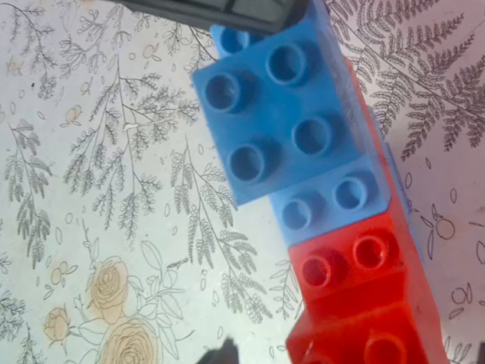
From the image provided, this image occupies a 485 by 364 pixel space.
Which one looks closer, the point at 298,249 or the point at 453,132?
the point at 298,249

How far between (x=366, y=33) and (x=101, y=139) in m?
0.181

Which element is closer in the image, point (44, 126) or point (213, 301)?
point (213, 301)

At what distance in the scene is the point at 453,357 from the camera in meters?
0.149

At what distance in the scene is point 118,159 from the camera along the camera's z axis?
10.92 inches

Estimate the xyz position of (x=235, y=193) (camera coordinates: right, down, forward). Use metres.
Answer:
(-0.001, 0.002, 0.101)

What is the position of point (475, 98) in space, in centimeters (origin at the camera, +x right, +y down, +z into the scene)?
(10.7, -3.6, 16.3)

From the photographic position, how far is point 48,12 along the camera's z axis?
358 millimetres

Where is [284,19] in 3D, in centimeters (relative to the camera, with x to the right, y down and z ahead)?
(1.1, -3.8, 9.8)

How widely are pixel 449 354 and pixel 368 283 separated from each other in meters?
0.086

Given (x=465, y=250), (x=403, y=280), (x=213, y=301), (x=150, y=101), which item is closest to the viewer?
(x=403, y=280)

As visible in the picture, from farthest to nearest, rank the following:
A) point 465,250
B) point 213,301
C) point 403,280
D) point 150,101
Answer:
point 150,101, point 213,301, point 465,250, point 403,280

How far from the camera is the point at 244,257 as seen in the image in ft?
0.697

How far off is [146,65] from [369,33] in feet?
0.500

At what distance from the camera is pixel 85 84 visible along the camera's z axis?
0.312 metres

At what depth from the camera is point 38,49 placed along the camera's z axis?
35.1cm

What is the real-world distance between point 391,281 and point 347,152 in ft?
0.102

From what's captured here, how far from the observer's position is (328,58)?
0.312 feet

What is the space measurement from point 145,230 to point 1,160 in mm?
146

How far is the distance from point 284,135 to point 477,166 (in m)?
0.112

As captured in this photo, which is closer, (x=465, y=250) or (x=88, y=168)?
(x=465, y=250)

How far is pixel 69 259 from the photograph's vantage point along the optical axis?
277 mm

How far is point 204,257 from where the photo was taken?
0.740 ft
